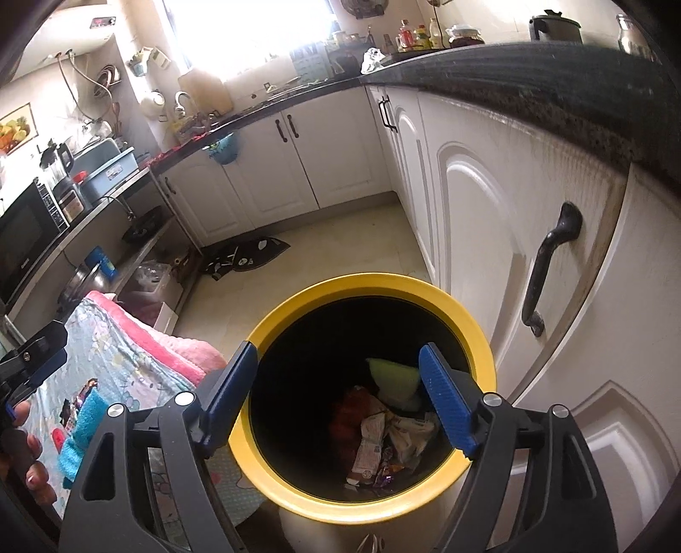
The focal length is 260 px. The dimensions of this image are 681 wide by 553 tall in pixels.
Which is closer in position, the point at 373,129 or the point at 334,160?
the point at 373,129

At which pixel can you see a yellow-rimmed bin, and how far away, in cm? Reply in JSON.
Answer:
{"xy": [297, 310], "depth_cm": 31.9}

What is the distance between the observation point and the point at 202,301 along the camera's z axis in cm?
131.1

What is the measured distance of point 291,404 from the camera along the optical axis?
31.5 centimetres

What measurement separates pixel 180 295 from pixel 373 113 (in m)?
1.384

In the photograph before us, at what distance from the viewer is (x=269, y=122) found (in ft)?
3.497

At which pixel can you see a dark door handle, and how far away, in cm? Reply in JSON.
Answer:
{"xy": [541, 267], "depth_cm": 13.2}

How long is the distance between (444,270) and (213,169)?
1.262 m

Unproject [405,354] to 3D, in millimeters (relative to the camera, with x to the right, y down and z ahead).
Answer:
(95, 106, 354)

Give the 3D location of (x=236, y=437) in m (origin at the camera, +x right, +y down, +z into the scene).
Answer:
(-0.100, 0.155, 0.207)

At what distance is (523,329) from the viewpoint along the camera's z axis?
0.688 feet

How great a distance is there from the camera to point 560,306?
0.140m

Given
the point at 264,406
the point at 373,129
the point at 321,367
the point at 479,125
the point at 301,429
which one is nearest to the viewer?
the point at 479,125

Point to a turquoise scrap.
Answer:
(83,425)

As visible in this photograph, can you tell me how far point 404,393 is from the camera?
373mm

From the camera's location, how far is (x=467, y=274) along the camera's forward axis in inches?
15.51

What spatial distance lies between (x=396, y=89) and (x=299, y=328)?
569 millimetres

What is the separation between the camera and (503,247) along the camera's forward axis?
0.757 ft

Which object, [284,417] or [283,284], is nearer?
[284,417]

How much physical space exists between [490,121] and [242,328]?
112.3cm
